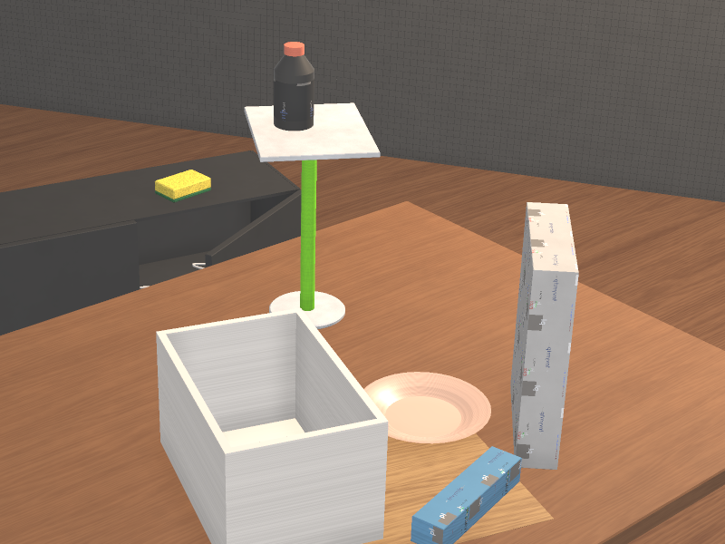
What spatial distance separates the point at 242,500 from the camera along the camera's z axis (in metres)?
1.620

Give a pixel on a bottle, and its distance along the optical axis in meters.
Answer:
(294, 90), 2.071 meters

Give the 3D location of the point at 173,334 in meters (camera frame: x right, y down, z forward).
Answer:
(-0.245, 0.081, 1.829)

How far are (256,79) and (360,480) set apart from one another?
3120 millimetres

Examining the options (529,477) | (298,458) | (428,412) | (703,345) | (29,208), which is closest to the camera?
(298,458)

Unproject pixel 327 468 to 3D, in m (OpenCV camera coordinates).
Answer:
(-0.041, 0.230, 1.648)

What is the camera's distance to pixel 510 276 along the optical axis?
2.388 meters

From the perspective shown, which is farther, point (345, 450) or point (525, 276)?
point (525, 276)

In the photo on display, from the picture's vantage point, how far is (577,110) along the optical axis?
4.382m

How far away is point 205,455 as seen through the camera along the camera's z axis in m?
1.673

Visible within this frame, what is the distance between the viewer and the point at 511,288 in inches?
92.33

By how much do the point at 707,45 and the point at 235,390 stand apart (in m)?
2.707

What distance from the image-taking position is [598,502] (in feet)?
5.939

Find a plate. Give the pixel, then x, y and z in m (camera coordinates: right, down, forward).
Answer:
[430, 406], at (0.096, 0.191, 1.998)

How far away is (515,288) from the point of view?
2.346m

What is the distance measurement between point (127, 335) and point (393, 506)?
584 mm

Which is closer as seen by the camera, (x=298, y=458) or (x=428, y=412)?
(x=298, y=458)

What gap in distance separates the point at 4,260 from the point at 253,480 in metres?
1.050

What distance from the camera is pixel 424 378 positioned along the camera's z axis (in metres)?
2.043
